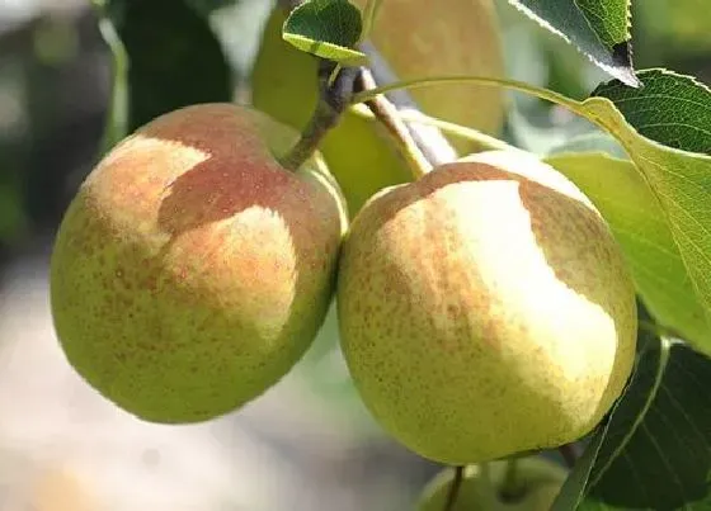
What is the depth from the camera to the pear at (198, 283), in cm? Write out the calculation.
Edge pixels: (202, 103), (202, 421)
Actual span parallel to the image plane ≈ 7.0 cm
Apparent span = 421 - 103 = 318 px
Focal length ≈ 2680 px
Depth = focal length · actual span / apparent span = 2680 · 7.0 / 318 = 59.0 cm
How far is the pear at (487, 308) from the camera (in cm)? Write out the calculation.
Edge pixels: (486, 152), (486, 461)
Actual span parallel to the image plane ≈ 6.6 cm
Apparent span = 461 - 152 = 309 px
Depth = focal length · actual span / apparent span = 2680 · 6.6 / 309 = 57.2 cm
